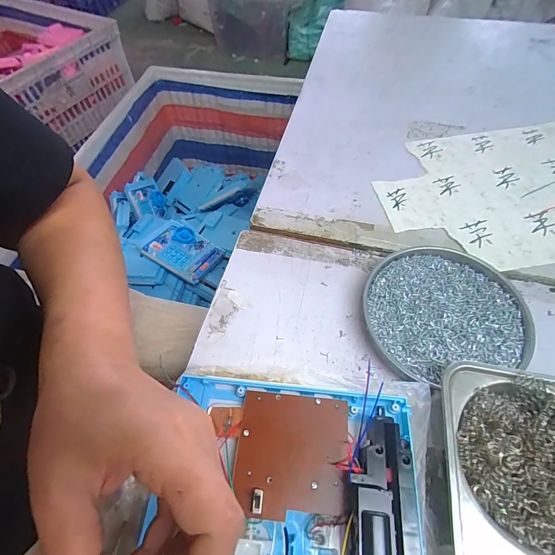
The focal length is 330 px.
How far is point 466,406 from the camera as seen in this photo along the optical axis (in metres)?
0.230

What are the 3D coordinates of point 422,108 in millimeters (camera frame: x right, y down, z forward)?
(213, -249, 486)

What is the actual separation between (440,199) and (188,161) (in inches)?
46.21

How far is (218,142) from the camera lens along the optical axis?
124.0cm

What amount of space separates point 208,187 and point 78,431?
3.230 ft

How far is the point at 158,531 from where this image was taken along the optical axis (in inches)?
6.65

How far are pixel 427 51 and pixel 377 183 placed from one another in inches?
15.82

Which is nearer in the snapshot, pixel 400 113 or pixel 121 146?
pixel 400 113

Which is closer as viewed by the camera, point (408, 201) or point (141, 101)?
point (408, 201)

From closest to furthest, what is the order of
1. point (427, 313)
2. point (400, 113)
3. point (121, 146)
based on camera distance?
point (427, 313)
point (400, 113)
point (121, 146)

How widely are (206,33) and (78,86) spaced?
1.069 meters

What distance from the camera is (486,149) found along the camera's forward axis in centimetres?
42.5

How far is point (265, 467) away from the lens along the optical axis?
0.701 ft

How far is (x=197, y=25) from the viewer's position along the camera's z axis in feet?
6.721

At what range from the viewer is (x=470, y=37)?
606mm

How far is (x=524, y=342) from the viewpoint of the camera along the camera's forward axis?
0.272 m

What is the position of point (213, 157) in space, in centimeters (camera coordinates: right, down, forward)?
(-25.2, -47.1, 129.3)

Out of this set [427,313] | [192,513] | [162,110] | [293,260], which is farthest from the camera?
[162,110]

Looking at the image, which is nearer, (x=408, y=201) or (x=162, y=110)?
(x=408, y=201)

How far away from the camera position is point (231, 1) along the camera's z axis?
168.6 centimetres

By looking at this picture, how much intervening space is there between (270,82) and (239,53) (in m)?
1.120

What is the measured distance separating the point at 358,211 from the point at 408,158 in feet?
0.393

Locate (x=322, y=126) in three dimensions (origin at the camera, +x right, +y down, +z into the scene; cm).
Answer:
(6.3, -21.0, 45.7)
